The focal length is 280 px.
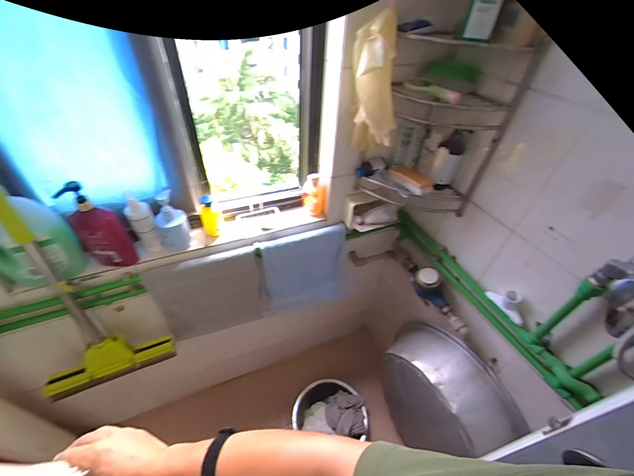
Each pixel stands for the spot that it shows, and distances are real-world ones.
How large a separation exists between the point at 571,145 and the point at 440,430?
90.2 cm

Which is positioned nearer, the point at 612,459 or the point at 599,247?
the point at 612,459

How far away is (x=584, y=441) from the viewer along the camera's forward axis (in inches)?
15.21

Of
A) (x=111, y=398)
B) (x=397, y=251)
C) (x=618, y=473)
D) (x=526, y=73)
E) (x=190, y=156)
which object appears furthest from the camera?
(x=111, y=398)

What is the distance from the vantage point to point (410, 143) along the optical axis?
2.896ft

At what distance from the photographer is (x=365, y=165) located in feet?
2.847

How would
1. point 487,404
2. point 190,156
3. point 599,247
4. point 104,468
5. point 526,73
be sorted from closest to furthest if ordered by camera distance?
point 104,468 → point 599,247 → point 526,73 → point 190,156 → point 487,404

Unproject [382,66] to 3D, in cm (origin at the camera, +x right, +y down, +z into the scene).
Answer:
(14.7, -38.5, 62.9)

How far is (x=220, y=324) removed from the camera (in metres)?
1.079

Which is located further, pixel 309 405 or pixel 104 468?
pixel 309 405

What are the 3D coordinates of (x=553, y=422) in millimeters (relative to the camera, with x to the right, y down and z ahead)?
(372, 290, 441)

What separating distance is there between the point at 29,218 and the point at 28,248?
65 mm

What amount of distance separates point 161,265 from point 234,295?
28.1 centimetres

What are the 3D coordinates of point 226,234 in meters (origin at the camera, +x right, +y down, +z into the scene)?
(-0.282, -0.012, 0.877)

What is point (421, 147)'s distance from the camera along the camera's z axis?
0.885 meters

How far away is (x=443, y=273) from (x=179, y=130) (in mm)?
909

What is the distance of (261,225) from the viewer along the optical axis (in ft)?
3.056

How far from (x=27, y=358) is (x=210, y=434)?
2.999 feet

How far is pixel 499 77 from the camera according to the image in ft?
2.093

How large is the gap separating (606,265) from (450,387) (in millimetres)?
599

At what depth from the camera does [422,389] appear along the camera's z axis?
0.961m

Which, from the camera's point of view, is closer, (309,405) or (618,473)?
(618,473)

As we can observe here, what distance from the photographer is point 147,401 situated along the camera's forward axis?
51.69 inches
